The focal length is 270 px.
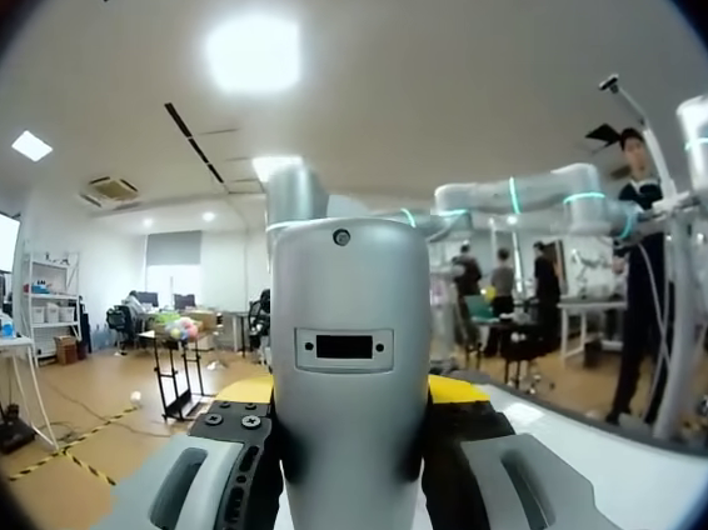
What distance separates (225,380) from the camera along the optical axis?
9.151 feet

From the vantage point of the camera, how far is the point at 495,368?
2.559 metres

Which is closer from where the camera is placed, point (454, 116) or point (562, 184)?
point (562, 184)

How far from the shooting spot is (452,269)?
6.606 feet

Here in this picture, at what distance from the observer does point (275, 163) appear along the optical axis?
2.934 meters

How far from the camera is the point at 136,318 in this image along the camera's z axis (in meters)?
3.502

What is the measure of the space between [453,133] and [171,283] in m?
5.426

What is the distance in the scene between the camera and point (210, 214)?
4.199 meters

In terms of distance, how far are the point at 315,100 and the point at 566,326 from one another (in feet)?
12.436

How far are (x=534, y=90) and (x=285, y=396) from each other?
2.696 metres

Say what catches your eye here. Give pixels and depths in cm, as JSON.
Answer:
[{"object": "probe", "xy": [348, 318], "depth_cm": 6.8}]

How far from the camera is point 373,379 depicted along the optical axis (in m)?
0.066

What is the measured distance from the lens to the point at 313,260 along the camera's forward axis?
71mm

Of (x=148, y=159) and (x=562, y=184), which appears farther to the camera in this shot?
(x=148, y=159)

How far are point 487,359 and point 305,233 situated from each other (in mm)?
3569

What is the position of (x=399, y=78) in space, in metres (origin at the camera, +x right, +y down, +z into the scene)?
(0.358, -1.487, 1.703)

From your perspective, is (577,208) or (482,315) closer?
(577,208)

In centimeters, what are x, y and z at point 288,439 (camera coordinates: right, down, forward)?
(-2.2, 5.7, 7.1)
